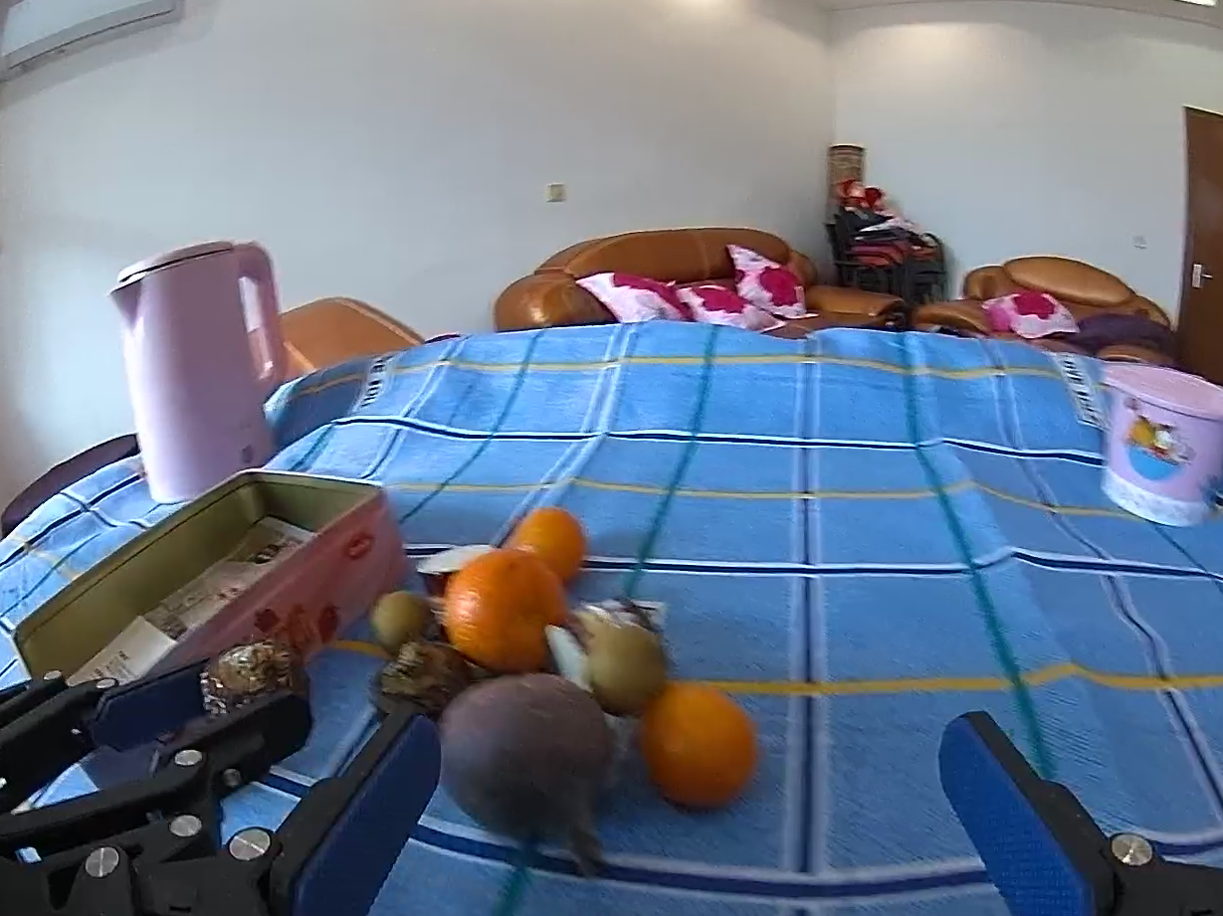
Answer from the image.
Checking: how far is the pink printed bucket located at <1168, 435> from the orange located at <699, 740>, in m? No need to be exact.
0.33m

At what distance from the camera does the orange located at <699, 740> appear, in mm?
164mm

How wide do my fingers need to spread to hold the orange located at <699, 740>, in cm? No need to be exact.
3cm

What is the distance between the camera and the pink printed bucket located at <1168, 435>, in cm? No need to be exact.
28cm

